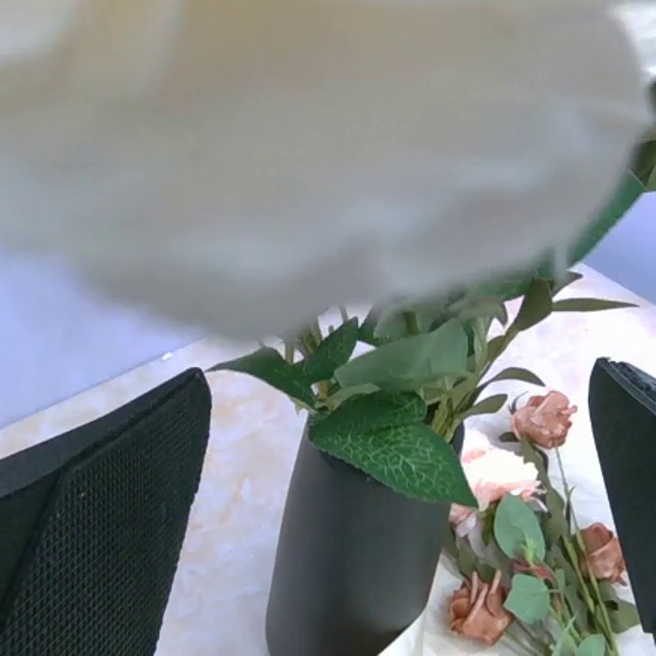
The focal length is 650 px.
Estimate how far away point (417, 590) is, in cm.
33.8
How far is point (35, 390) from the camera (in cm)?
51.5
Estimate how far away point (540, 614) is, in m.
0.422
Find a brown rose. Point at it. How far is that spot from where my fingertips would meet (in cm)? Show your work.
Where the fingertips would meet: pixel (408, 379), depth ≈ 14.9 cm
Brown rose: pixel (479, 617), depth ≈ 41.1 cm
Forward = object depth - fingertip depth = 41.1 - 14.9 = 26.2 cm
Right of the fingertips ≈ 4.5 cm
Down from the fingertips ≈ 18.6 cm
Straight-line distance = √(forward² + right² + down²) = √(26.2² + 4.5² + 18.6²) = 32.4 cm
